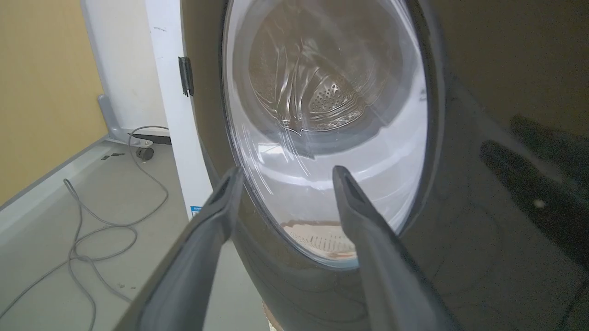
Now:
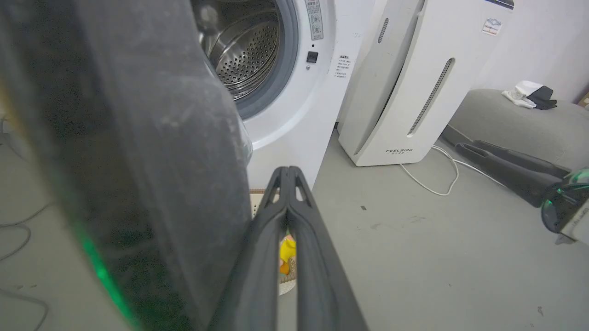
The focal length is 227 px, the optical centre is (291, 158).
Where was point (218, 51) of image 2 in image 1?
[315, 84]
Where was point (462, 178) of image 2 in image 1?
out of view
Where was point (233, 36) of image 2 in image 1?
[330, 70]
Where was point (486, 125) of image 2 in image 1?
out of view
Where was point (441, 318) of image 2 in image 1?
out of view
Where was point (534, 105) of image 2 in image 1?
out of view
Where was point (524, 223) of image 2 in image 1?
out of view
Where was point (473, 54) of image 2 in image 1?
out of view
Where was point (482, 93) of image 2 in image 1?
out of view
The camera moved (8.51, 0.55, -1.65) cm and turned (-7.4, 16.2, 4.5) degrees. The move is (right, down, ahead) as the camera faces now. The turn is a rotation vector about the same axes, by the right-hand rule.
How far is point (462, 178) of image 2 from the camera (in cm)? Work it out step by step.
Same point in image 1: out of view, so can't triangulate
Estimated depth ~ 109.1 cm
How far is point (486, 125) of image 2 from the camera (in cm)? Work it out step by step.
Same point in image 1: out of view, so can't triangulate
Estimated depth ~ 113.7 cm
